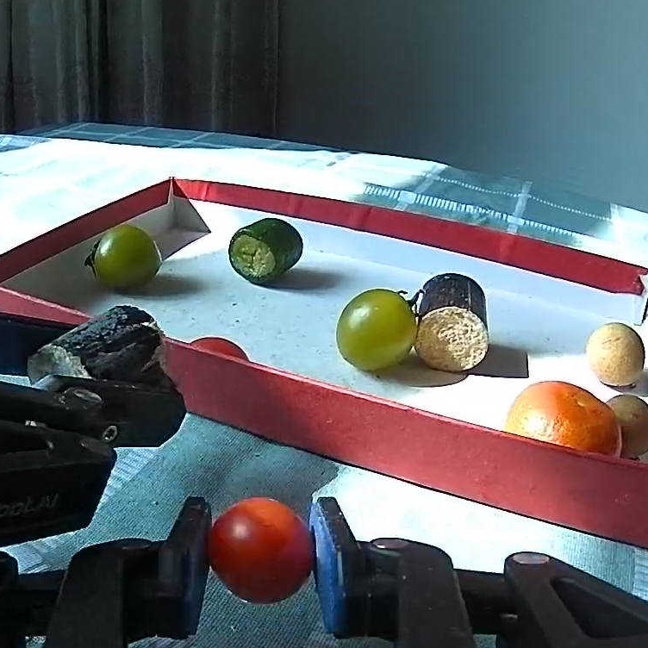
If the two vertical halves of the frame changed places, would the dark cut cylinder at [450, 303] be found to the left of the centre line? yes
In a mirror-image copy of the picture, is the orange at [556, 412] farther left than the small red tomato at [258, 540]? yes
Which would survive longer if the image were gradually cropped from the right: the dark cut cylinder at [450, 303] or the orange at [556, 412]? the dark cut cylinder
